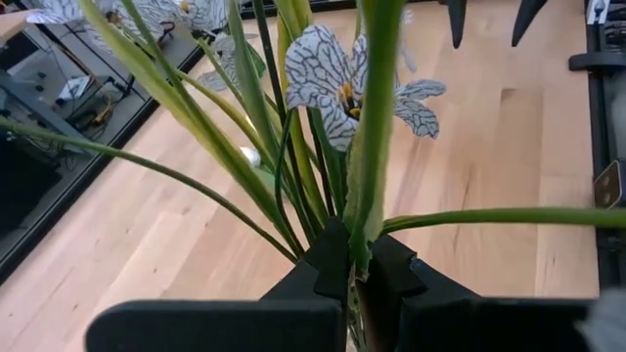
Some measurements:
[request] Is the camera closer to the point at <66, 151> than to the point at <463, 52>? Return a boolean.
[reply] False
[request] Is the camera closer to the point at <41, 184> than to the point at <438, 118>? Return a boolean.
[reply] False
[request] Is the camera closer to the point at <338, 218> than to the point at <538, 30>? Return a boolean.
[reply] True
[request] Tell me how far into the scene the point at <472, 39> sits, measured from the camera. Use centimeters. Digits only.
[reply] 50.5
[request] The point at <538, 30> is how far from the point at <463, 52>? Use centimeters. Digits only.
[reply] 11.0
